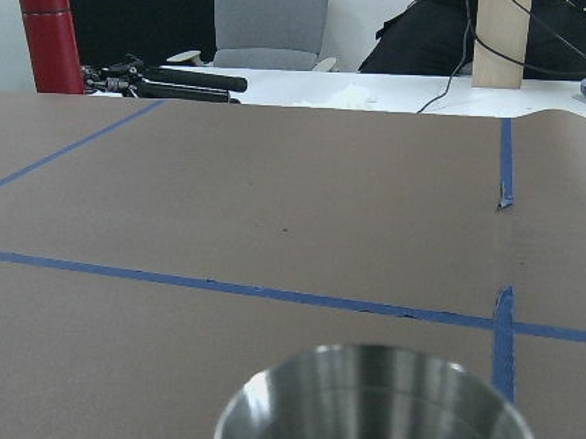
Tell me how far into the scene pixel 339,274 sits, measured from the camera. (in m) 0.383 m from the camera.
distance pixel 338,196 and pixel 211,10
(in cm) 216.7 cm
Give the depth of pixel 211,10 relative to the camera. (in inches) Estimated at 97.6 in.
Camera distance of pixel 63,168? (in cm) It's about 56.9 cm away.
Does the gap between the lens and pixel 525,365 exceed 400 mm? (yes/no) No.
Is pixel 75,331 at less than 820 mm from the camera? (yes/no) Yes.
